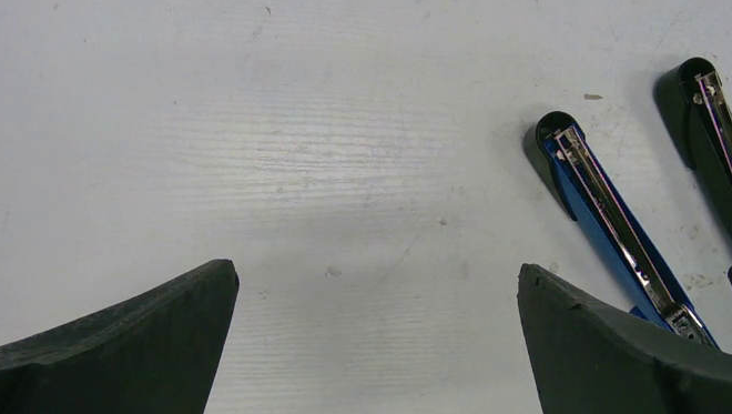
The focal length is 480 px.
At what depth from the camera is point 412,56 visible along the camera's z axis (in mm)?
285

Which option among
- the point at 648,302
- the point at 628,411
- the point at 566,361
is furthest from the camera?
the point at 648,302

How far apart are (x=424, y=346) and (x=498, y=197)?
10.1 cm

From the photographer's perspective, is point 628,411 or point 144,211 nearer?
point 628,411

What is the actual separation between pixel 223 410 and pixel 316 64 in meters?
0.206

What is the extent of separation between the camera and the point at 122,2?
27.2cm

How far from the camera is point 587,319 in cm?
9.4

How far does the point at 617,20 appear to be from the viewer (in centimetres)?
29.5

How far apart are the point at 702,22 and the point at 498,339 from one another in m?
0.244

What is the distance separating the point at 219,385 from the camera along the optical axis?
0.909 feet

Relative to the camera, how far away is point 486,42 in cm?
28.8

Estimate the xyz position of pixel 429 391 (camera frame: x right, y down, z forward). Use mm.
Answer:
(39, 112, 287)

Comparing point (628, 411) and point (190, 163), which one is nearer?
point (628, 411)

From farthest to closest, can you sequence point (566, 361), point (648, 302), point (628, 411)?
1. point (648, 302)
2. point (566, 361)
3. point (628, 411)

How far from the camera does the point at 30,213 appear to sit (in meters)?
0.269

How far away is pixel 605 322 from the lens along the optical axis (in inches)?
3.58

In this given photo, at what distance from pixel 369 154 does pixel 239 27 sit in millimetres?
103

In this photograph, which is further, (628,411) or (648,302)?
(648,302)

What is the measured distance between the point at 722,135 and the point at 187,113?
30.9 cm

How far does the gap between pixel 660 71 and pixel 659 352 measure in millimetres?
285

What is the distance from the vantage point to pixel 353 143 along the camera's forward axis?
28.3 centimetres

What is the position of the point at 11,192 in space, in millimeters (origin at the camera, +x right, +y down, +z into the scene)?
(-191, -8, 268)

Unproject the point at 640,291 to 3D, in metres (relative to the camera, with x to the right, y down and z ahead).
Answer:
(0.161, 0.049, 0.270)
